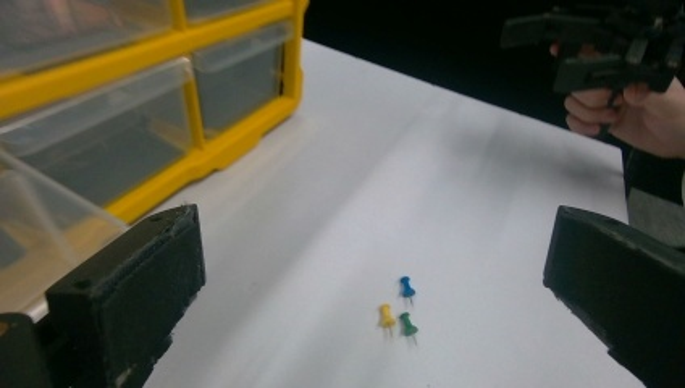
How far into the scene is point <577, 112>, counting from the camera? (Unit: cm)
33 centimeters or so.
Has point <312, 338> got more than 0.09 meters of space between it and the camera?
Yep
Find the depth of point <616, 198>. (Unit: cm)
Depth: 37 centimeters.
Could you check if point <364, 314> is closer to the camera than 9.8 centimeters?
Nope
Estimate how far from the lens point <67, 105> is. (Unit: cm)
It's 18 centimeters away.
